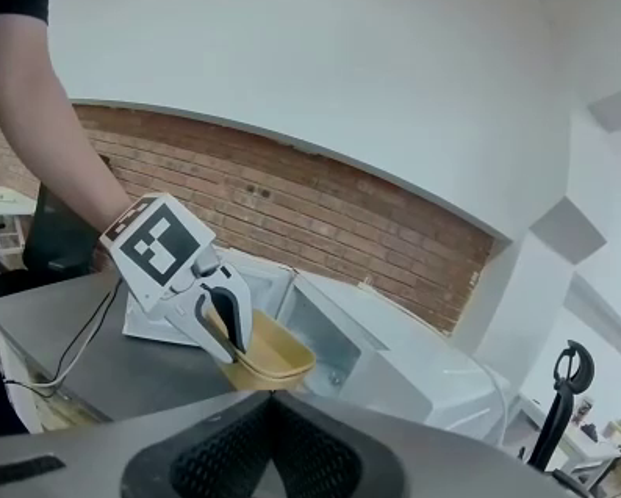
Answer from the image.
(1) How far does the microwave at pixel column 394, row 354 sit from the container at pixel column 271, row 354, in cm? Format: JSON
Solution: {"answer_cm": 17.9}
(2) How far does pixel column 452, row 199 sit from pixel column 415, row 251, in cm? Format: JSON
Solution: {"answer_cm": 26.8}
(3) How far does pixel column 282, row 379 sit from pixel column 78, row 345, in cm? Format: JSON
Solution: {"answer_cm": 42.6}
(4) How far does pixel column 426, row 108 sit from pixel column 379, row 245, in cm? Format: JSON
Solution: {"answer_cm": 58.7}
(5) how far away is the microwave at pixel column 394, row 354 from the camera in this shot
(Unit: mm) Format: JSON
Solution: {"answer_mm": 268}
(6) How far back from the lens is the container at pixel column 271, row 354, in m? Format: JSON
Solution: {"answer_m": 0.333}
